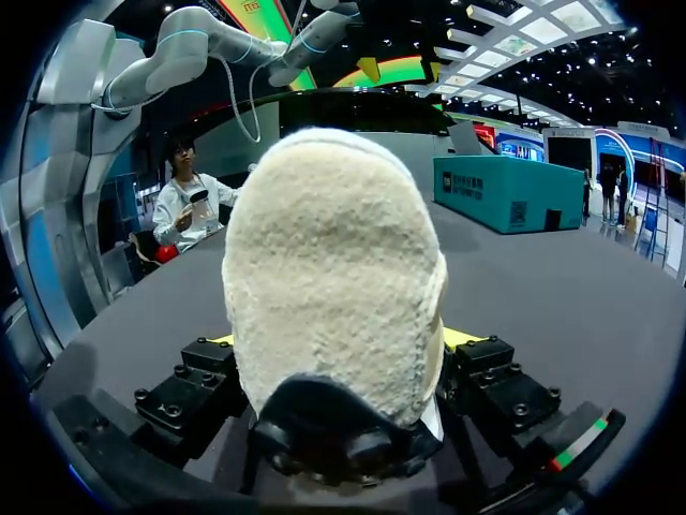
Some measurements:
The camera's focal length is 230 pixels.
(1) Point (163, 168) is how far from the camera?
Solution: Looks like 2.32 metres.
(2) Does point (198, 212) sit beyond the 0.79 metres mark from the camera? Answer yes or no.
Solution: yes
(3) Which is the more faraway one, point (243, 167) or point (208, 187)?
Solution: Point (243, 167) sits farther back.
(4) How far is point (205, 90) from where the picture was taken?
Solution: Around 2.12 metres.
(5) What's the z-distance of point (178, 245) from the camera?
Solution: It's 1.07 metres away.
